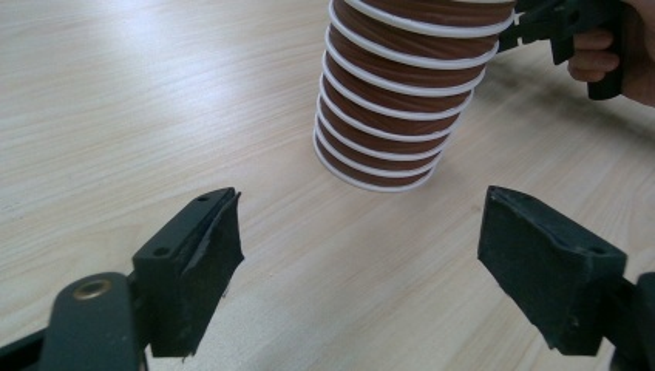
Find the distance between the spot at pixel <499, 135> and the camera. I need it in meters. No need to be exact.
0.27 m
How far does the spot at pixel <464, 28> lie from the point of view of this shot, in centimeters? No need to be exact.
14 cm
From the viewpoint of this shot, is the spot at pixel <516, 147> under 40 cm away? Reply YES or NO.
YES
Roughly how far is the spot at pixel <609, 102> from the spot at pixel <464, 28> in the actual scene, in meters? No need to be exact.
0.29 m
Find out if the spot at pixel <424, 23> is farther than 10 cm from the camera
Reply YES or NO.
YES
